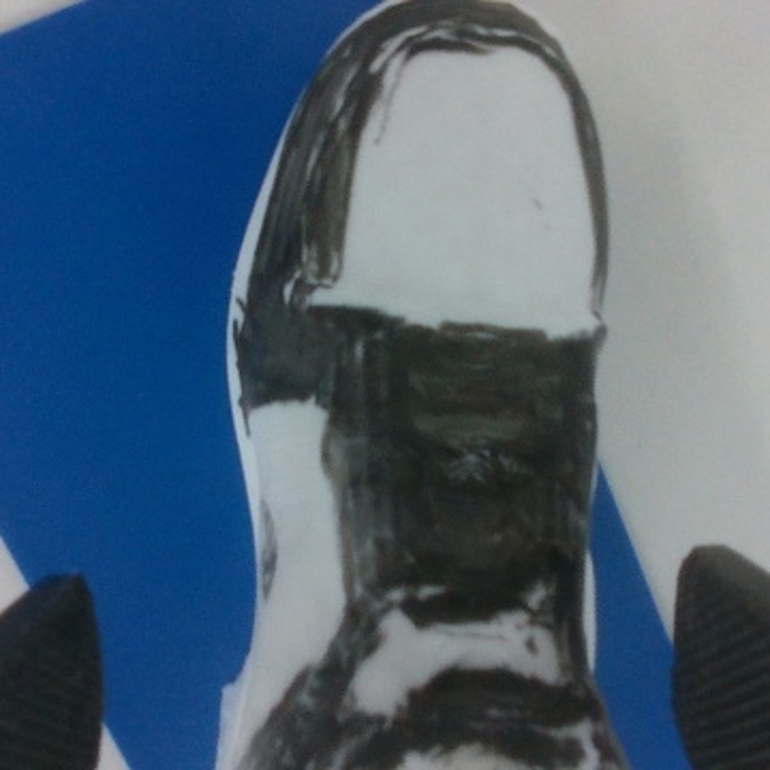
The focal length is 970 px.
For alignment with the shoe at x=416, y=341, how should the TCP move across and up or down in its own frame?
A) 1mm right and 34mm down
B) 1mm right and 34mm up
B
